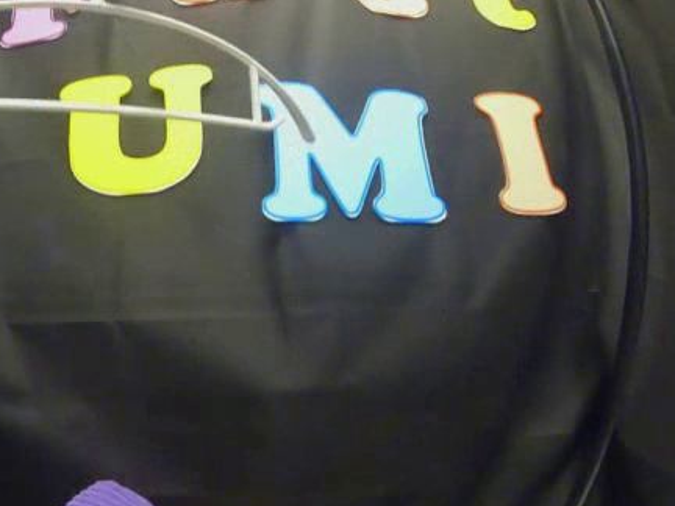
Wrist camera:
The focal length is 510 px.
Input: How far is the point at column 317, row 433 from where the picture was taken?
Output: Approx. 0.832 metres.
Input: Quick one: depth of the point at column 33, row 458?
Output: Approx. 0.746 metres.
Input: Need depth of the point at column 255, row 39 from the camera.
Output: Approx. 0.942 metres.
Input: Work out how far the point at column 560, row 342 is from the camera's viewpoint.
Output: Approx. 0.989 metres.
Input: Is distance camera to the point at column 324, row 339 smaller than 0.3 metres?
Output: No.
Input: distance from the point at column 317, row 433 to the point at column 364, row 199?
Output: Approx. 0.471 metres.
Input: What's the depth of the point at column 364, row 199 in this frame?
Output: Approx. 0.894 metres.
